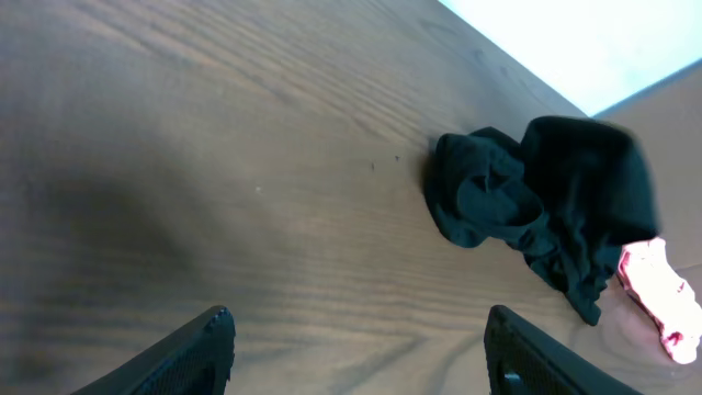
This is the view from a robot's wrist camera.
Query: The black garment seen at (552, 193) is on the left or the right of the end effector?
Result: right
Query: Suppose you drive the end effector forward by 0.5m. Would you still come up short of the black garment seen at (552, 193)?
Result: nope
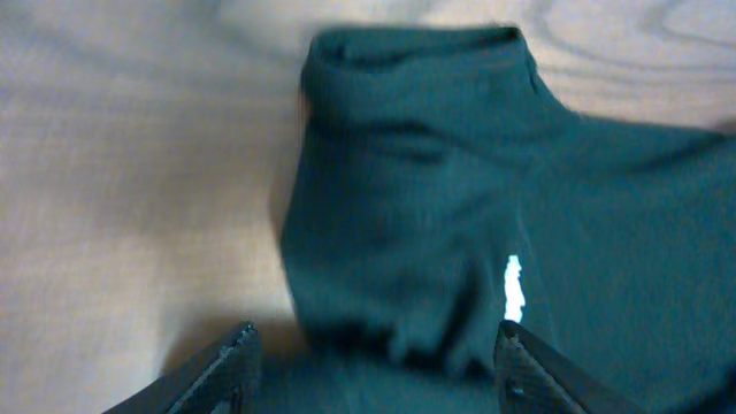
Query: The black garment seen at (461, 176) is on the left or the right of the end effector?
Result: right
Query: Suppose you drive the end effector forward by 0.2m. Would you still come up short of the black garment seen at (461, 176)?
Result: nope
